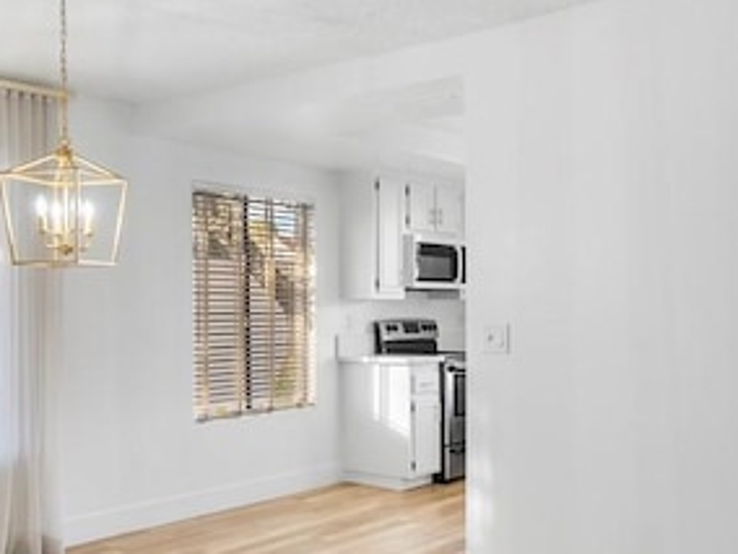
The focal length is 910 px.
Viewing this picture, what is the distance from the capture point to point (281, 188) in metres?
6.40

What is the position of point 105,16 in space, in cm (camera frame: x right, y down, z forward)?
(-109, -107, 376)

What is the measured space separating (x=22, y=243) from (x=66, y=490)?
140 centimetres

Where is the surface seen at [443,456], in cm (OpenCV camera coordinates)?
(54, 132, 667)

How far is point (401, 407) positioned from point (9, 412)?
2.82 m

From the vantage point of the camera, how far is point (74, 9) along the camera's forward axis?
3.65 meters

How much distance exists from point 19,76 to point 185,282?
1.59m

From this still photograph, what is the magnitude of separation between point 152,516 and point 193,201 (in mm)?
1958

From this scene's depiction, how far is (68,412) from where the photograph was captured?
16.5ft

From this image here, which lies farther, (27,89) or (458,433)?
(458,433)

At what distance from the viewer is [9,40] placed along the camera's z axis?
13.4 feet

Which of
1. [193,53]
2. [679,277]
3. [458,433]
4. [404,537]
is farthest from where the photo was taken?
[458,433]

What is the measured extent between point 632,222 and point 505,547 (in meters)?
1.44

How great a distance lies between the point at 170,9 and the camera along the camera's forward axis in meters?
3.67

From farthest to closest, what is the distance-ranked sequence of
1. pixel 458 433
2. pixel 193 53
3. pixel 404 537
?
pixel 458 433 → pixel 404 537 → pixel 193 53

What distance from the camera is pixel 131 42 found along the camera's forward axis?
4135 mm

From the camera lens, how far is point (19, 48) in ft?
13.9

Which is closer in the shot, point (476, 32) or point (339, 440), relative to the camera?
point (476, 32)

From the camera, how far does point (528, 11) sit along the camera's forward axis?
12.1 feet

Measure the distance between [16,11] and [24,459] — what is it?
226cm

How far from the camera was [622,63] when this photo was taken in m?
3.52

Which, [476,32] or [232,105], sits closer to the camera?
[476,32]

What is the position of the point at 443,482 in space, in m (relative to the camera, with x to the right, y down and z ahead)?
(0.54, 1.51, 6.69)
